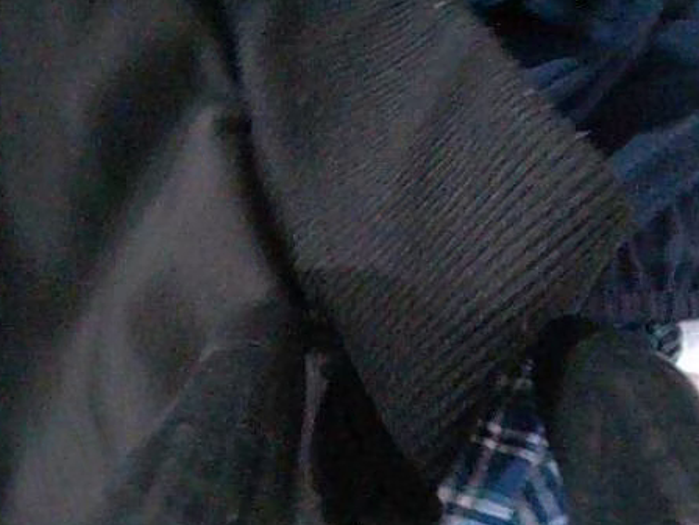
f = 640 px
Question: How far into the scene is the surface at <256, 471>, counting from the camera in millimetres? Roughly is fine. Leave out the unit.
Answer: 65

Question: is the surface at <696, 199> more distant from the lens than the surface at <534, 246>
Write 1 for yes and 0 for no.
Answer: 1

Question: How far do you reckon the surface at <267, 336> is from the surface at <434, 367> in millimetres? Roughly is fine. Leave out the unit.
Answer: 24

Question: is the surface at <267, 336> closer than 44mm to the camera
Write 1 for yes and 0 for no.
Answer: 0

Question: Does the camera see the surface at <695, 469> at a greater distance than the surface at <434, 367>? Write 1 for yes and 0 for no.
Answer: 0

